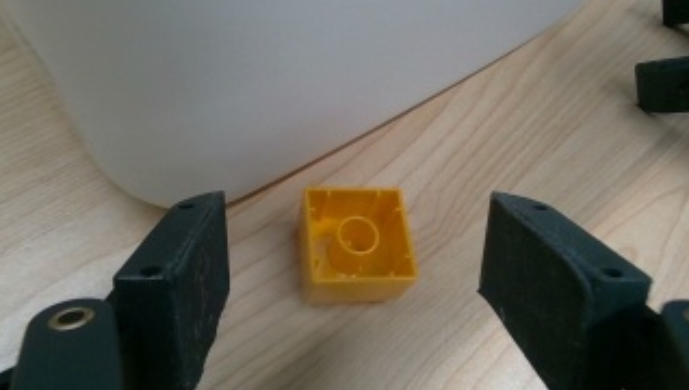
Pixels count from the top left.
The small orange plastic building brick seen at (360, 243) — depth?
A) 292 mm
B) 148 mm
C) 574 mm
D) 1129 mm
B)
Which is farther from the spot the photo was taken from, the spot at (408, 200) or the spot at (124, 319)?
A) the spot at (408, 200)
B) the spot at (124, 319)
A)
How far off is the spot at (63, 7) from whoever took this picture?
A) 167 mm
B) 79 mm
B)
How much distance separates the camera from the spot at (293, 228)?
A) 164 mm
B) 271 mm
A)
